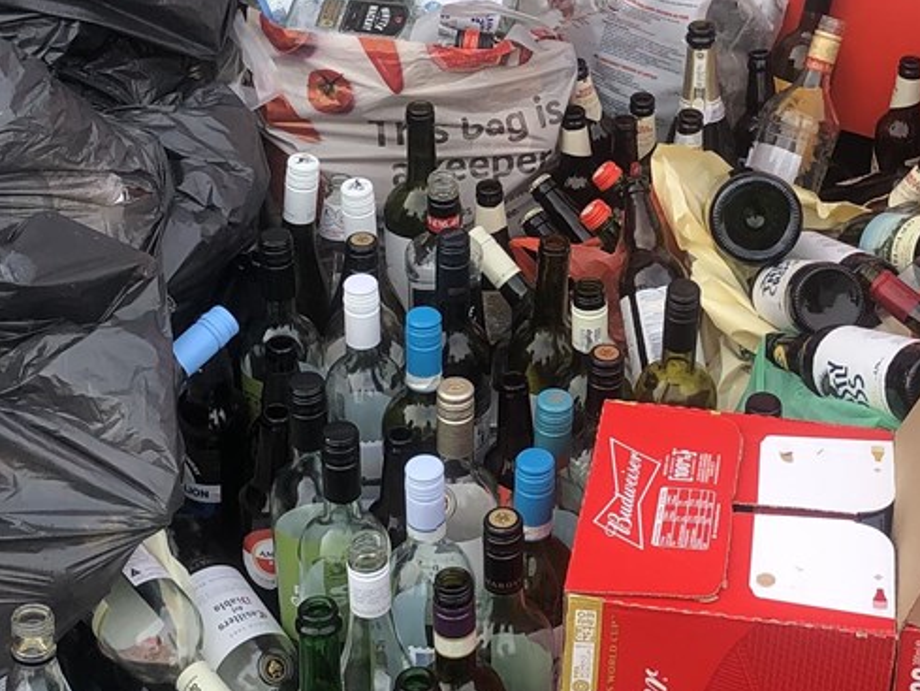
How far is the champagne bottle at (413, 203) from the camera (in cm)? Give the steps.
Endpoints: (426, 99), (391, 290)
True size ≈ 32.2 cm
Apparent size = √((426 - 391)² + (290 - 99)²) = 194 px
Focal length ≈ 1940 px
Depth = focal length × true size / apparent size = 1940 × 32.2 / 194 = 322.0 cm
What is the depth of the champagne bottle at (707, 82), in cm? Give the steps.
Endpoints: (703, 19), (706, 147)
True size ≈ 22.9 cm
Apparent size = √((706 - 703)² + (147 - 19)²) = 128 px
Depth = focal length × true size / apparent size = 1940 × 22.9 / 128 = 347.1 cm
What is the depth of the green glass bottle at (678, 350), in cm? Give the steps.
Endpoints: (690, 278), (666, 405)
True size ≈ 19.7 cm
Apparent size = √((690 - 666)² + (405 - 278)²) = 129 px
Depth = focal length × true size / apparent size = 1940 × 19.7 / 129 = 296.3 cm
